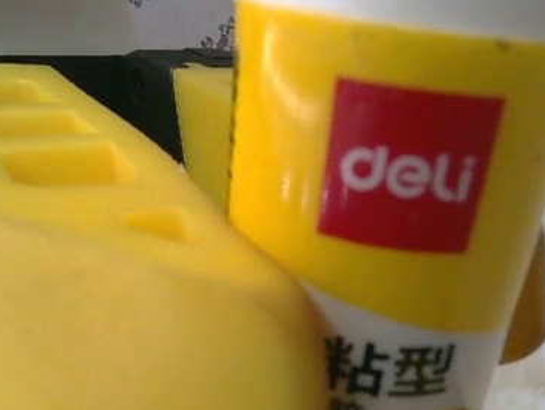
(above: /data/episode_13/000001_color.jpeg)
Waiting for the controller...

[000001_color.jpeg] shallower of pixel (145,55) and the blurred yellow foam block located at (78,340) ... the blurred yellow foam block located at (78,340)
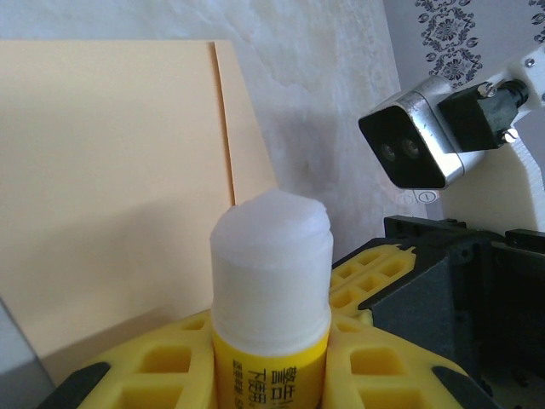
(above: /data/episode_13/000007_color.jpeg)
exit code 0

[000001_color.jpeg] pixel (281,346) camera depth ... 39 mm
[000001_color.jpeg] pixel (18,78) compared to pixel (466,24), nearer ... pixel (466,24)
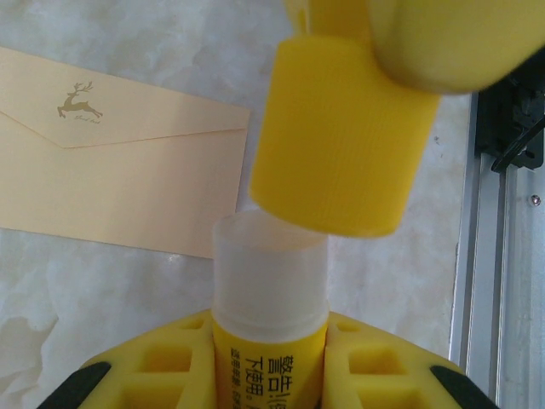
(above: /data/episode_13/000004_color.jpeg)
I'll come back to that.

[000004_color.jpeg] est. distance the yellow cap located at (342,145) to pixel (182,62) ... 228 mm
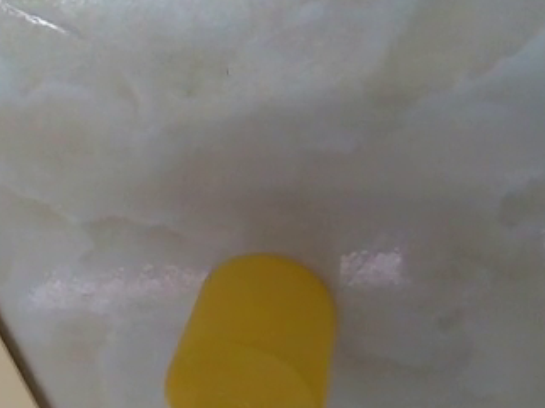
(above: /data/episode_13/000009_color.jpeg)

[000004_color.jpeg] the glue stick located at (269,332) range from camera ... 62 mm
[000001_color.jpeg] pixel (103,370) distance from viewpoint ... 41 mm
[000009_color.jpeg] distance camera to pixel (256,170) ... 111 mm
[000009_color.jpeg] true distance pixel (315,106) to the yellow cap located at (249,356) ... 40 mm
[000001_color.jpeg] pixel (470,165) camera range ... 36 mm
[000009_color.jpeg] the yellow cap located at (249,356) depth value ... 97 mm
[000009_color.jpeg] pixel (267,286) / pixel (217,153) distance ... 24 mm
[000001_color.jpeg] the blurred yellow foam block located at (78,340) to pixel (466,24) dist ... 32 mm
